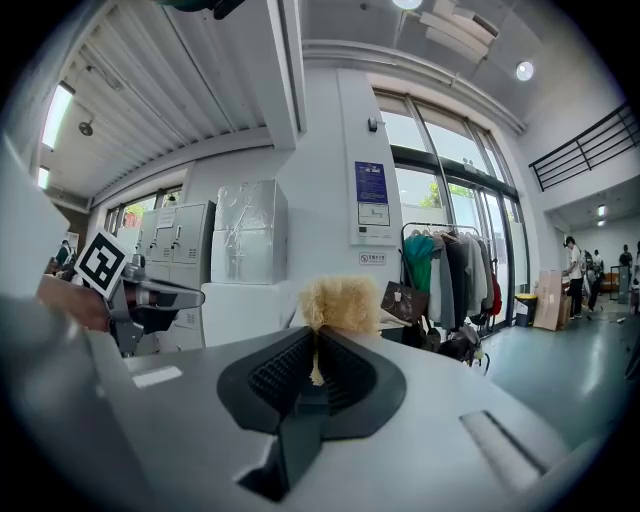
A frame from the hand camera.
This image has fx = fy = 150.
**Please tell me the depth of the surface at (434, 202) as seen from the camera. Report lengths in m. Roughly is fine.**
It's about 1.68 m away.

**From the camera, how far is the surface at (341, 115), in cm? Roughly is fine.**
144 cm, roughly.

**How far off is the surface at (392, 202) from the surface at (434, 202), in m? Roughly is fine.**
Straight line: 0.96 m.

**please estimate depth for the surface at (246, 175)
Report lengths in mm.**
Depth: 1364 mm.

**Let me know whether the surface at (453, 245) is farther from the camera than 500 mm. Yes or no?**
Yes.

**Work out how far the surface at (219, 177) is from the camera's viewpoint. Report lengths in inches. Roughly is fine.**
About 54 in.

